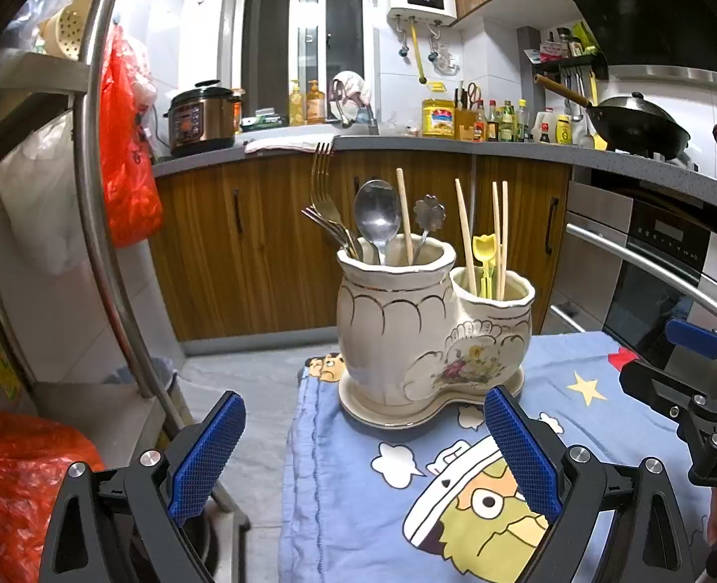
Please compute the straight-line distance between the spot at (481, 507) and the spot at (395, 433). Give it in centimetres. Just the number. 10.1
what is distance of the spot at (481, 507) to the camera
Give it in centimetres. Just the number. 17.0
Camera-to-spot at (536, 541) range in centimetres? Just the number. 13.3
